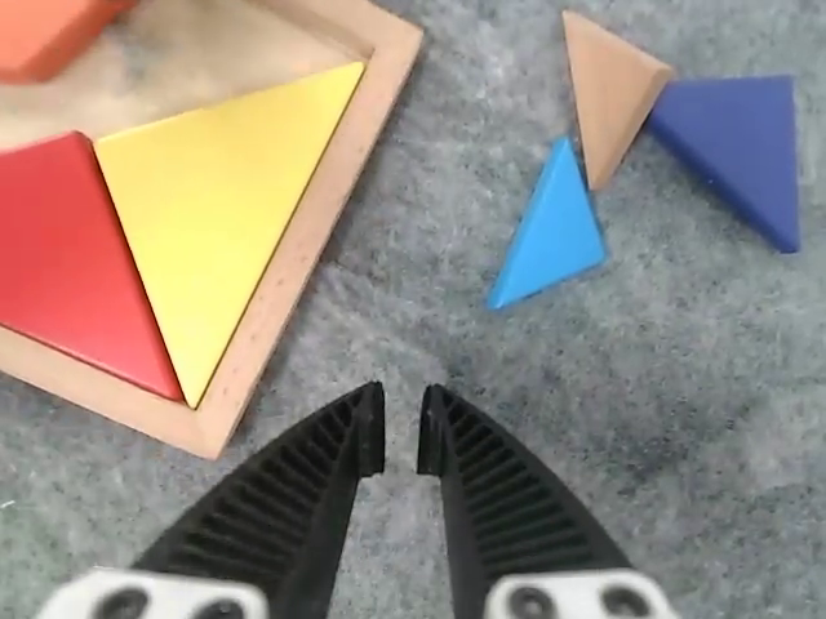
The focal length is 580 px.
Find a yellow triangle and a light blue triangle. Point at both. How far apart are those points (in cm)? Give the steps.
Yellow triangle: pixel (208, 181), depth ≈ 14.4 cm
Light blue triangle: pixel (558, 239), depth ≈ 15.4 cm
Difference across the image ≈ 9.0 cm
Depth difference = 15.4 - 14.4 = 1.0 cm
Distance = √(difference across the image² + depth difference²) = √(9.0² + 1.0²) = 9.1 cm
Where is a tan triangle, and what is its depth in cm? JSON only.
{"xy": [617, 80], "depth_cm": 15.1}
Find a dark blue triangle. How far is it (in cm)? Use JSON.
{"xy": [729, 128], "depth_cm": 15.9}
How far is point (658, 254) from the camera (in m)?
0.167
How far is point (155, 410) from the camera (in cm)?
14.4
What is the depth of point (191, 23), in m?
0.148
